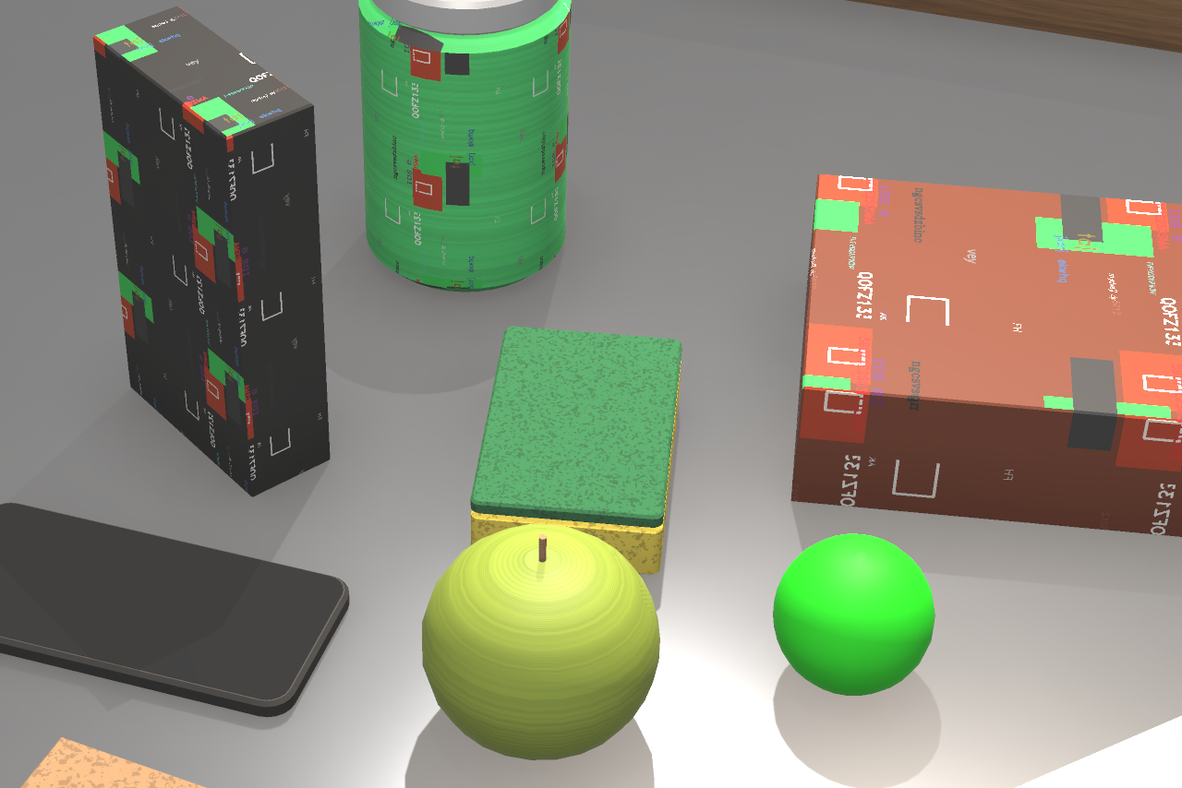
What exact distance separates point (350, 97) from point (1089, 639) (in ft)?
1.53

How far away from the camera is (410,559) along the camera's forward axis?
964mm

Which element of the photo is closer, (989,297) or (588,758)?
(588,758)

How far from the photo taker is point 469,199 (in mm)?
1061

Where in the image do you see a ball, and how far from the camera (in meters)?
(853, 614), 0.878 meters

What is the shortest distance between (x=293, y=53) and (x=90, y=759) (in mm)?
514

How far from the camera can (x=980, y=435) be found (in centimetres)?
96.5

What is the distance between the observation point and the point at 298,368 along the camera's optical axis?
969mm

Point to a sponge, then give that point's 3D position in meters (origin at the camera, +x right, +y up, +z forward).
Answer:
(581, 438), at (-0.004, -0.017, 0.975)

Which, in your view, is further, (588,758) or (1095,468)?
(1095,468)

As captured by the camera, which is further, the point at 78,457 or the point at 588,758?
the point at 78,457

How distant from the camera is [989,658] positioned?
931 mm

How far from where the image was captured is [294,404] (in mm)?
978

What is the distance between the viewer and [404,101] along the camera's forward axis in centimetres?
104.0

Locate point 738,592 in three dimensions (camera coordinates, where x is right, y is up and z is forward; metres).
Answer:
(0.055, -0.074, 0.955)

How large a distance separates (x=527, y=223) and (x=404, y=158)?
2.40 inches

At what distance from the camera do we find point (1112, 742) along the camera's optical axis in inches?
35.43

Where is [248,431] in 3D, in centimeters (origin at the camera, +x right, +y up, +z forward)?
(-12.9, -1.4, 96.8)

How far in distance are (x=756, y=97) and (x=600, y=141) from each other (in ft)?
0.28
